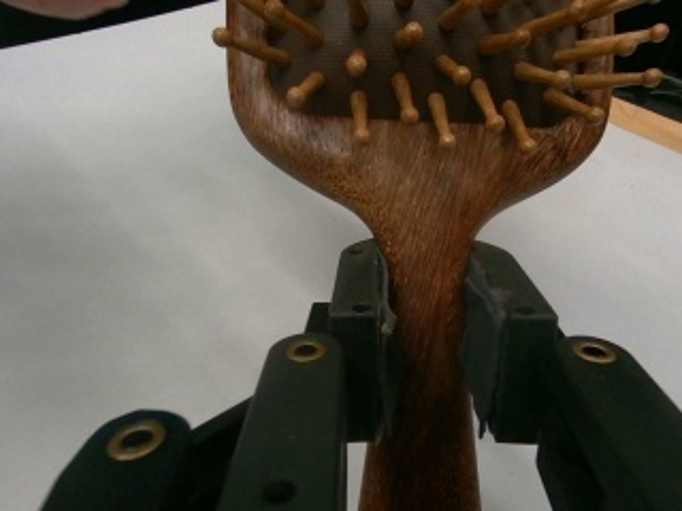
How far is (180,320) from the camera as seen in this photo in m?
0.23

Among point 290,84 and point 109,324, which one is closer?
point 290,84

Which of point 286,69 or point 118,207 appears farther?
point 118,207

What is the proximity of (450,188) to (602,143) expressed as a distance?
0.33 metres

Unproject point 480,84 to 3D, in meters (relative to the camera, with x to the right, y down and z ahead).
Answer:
(0.023, -0.028, 0.075)

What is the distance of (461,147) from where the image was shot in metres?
0.08

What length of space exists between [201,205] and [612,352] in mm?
264

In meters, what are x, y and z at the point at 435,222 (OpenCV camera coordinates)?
(0.017, -0.006, 0.080)

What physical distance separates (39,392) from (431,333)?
0.642 feet

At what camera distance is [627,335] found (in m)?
0.22

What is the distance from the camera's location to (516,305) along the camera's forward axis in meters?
0.07

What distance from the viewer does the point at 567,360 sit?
0.06 metres

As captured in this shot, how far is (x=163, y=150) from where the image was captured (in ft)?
1.09

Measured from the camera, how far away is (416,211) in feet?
0.26

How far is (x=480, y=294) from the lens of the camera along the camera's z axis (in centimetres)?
7.7

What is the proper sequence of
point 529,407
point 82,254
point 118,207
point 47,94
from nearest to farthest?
point 529,407
point 82,254
point 118,207
point 47,94
